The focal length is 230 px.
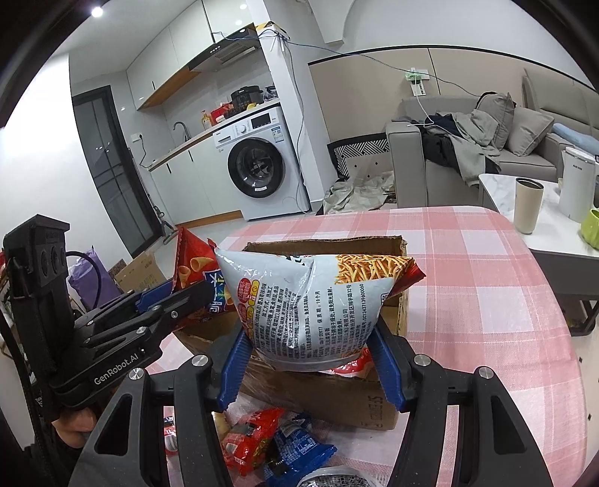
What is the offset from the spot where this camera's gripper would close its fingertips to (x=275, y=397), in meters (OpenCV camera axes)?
(-0.035, 0.099, 0.069)

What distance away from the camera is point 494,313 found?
9.21 inches

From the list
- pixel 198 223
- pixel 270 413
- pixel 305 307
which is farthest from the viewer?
pixel 198 223

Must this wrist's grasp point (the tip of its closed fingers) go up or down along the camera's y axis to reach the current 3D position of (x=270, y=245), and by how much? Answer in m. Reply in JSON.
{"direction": "up", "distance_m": 0.055}

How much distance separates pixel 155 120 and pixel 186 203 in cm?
145.1

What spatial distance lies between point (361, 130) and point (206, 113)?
1858 millimetres

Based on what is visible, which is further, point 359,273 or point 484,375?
point 359,273

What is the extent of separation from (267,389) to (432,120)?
1.936 meters

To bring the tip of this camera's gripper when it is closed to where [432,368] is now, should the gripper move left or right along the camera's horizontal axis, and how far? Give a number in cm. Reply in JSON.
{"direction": "right", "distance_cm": 4.3}

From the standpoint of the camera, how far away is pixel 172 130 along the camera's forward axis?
8.208 feet

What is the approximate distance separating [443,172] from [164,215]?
3278mm

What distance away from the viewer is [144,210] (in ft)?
8.175

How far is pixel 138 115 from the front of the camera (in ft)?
6.652

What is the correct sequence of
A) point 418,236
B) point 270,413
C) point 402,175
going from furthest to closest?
1. point 402,175
2. point 418,236
3. point 270,413

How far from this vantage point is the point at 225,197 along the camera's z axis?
2413 millimetres

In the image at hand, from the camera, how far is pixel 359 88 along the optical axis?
181.5cm

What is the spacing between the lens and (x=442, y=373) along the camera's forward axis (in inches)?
2.52

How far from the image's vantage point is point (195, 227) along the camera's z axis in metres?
2.834

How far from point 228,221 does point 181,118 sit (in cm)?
172.0

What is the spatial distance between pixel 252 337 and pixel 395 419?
14.4 centimetres

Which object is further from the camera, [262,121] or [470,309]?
[262,121]

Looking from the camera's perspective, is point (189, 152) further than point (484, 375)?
Yes

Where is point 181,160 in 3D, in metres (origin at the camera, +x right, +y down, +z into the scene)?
(-1.511, -1.175, 2.233)

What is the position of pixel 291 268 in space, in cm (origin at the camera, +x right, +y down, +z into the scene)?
(-0.7, 0.3, 9.6)

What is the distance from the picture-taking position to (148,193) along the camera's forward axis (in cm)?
247.2

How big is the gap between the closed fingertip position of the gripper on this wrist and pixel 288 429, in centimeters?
13.6

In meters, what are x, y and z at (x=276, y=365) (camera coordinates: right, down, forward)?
(-0.016, 0.052, 0.104)
